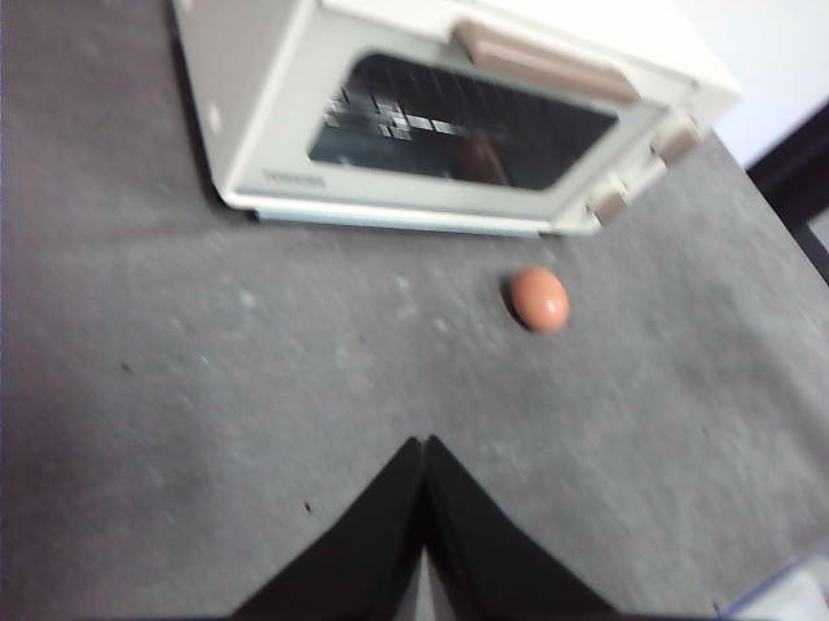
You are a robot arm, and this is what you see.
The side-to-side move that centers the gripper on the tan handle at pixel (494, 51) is 3.4 centimetres to the right.
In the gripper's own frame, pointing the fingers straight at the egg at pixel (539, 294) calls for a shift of 9.5 centimetres to the right and 8.8 centimetres down.
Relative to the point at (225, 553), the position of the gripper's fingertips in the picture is higher.
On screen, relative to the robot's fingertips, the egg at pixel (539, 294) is higher.
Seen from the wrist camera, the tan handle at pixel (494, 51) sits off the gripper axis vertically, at 9.0 centimetres up.
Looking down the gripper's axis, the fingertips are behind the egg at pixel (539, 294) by 36.1 centimetres.
